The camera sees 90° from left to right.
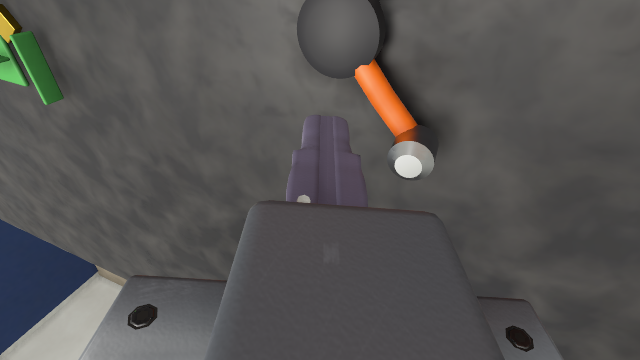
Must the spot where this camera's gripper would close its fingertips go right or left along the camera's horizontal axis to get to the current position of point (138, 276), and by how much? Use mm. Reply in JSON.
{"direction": "left", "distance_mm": 38}

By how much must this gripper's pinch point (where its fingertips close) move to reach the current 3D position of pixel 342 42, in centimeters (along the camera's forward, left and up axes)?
(2.1, -1.0, 5.5)

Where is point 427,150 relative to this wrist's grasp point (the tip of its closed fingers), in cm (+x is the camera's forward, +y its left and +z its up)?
(2.0, -6.0, -0.8)

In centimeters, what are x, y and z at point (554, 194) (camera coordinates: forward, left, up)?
(20.8, -15.1, -0.9)

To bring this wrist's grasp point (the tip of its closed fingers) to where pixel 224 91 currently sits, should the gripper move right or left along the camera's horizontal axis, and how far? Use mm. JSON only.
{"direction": "left", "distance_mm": 82}

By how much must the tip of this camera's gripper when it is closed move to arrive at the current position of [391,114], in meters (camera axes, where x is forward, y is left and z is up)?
(0.032, -0.042, 0.015)

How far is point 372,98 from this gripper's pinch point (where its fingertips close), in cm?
5.1

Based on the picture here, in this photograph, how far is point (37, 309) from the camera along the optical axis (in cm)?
293.3

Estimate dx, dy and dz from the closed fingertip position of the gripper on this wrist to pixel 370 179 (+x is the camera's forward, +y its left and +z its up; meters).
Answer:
(0.093, -0.038, -0.025)

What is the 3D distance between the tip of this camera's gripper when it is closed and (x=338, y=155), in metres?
0.04

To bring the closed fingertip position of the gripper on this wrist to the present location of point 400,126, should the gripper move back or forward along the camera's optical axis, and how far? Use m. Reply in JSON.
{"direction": "forward", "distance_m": 0.035}

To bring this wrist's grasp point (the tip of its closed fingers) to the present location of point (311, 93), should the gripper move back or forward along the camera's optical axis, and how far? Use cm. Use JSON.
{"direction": "forward", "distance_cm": 7.0}

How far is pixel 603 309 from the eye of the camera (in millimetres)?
242

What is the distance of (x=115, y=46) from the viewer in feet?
0.95

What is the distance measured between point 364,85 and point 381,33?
0.03 m

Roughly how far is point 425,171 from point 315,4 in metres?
0.12

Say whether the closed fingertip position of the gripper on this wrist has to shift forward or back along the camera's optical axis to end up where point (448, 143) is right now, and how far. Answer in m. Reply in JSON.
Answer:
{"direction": "forward", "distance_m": 0.050}

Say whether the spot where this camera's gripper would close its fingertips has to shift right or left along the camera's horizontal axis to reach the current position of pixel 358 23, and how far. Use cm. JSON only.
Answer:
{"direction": "right", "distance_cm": 1.9}

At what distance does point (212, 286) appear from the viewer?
0.06m
